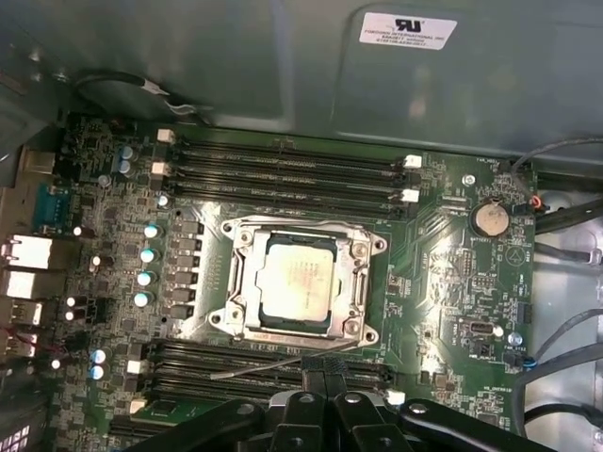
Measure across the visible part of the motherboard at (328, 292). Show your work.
Actual span ≈ 29.2 cm
Edge pixels: (62, 282), (530, 300)
Span in pixels = √((530 − 62)² + (300 − 282)²) = 468 px
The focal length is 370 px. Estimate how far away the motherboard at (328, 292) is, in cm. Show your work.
Depth = focal length × actual span ÷ span in pixels = 370 × 29.2 ÷ 468 = 23.1 cm
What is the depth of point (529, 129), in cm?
19.5
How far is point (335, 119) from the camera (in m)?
0.212
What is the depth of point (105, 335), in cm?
22.9
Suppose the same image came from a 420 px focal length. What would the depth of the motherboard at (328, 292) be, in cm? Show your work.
Depth = focal length × actual span ÷ span in pixels = 420 × 29.2 ÷ 468 = 26.2 cm
